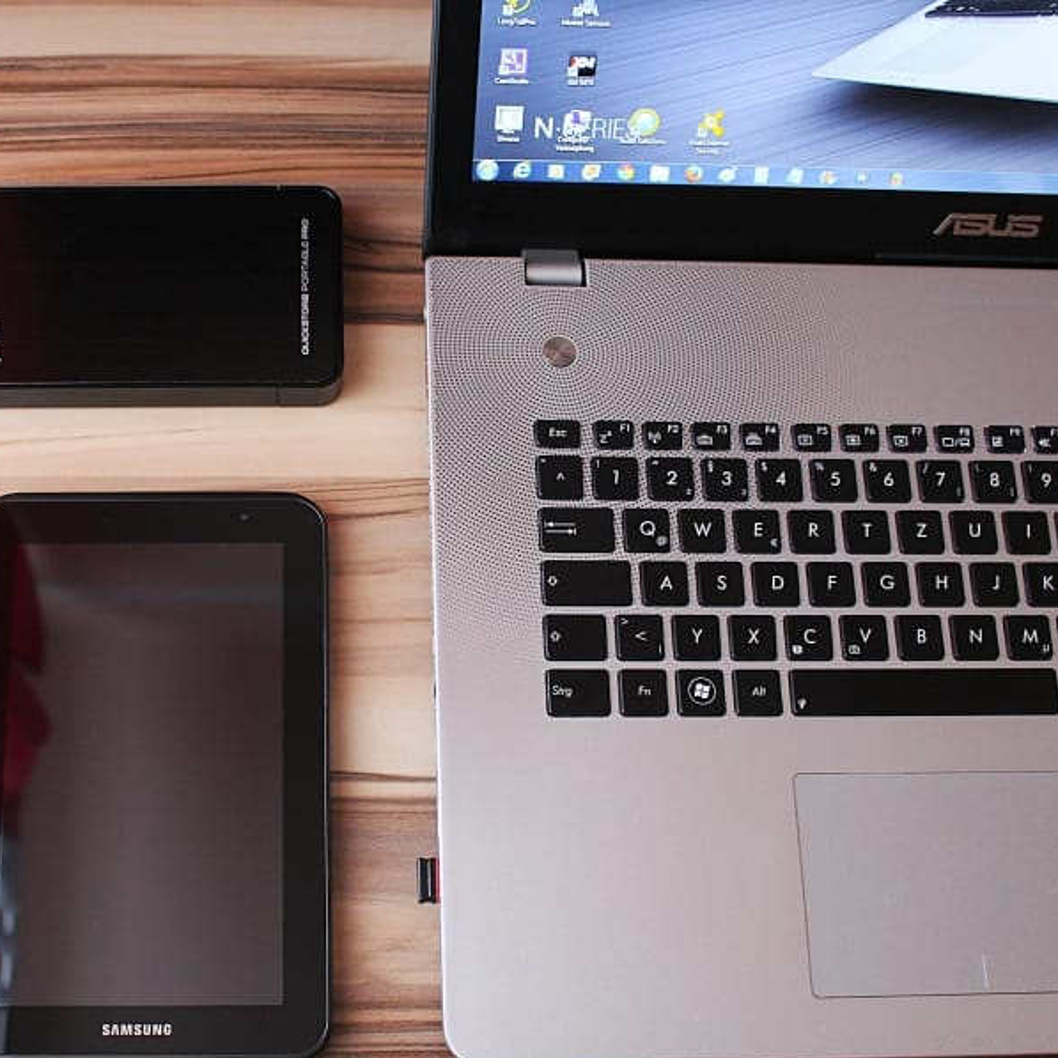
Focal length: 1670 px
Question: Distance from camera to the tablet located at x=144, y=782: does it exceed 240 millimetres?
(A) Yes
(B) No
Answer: A

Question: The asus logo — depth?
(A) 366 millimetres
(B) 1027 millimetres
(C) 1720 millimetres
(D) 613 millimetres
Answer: D

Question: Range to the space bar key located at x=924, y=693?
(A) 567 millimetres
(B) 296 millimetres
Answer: A

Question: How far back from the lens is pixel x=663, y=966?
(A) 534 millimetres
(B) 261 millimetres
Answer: A

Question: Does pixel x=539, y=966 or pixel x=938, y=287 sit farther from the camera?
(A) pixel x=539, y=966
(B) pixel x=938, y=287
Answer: B

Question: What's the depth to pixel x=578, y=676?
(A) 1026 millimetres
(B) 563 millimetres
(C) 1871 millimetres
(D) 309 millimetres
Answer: B

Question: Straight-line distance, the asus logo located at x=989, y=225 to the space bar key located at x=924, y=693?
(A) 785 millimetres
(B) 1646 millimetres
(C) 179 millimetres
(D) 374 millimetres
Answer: C

